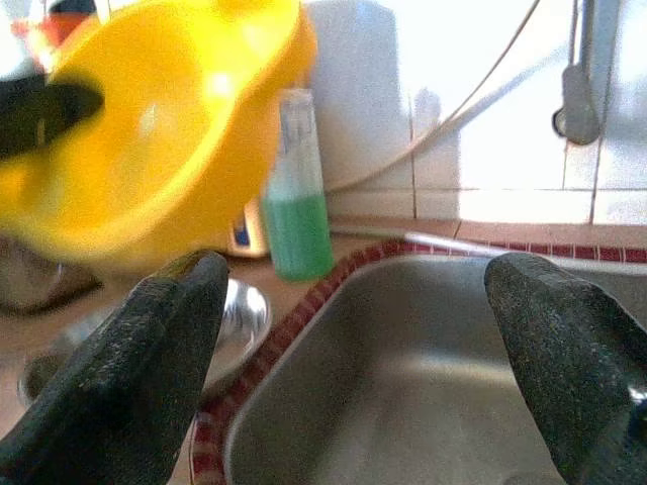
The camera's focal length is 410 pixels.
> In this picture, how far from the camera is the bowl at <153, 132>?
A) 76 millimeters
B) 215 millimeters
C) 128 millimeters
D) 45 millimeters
B) 215 millimeters
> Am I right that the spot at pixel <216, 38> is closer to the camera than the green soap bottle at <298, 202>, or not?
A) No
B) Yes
B) Yes
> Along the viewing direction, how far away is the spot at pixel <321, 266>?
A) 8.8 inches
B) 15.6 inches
B) 15.6 inches
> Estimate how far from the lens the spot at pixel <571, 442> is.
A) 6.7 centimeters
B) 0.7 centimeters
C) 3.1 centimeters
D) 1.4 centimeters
A) 6.7 centimeters
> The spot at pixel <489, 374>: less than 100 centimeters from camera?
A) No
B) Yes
B) Yes
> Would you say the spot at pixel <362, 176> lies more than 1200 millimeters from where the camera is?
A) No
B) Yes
A) No
